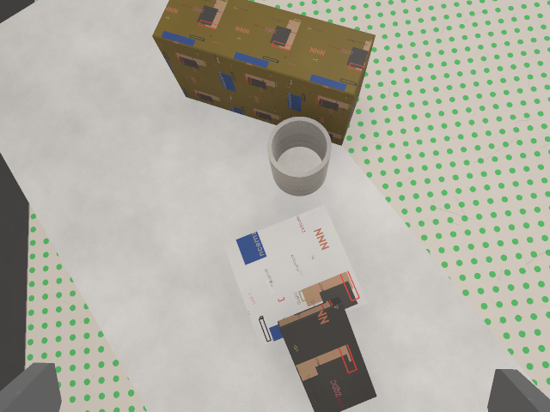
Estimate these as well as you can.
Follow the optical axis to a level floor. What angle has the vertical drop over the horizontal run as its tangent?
76 deg.
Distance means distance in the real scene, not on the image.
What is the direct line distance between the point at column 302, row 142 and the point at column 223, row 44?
102 mm.
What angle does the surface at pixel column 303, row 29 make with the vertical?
90 deg.
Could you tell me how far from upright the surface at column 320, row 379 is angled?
62 deg.
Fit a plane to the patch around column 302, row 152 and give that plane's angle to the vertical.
89 deg.
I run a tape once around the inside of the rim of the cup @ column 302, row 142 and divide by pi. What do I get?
39 mm.
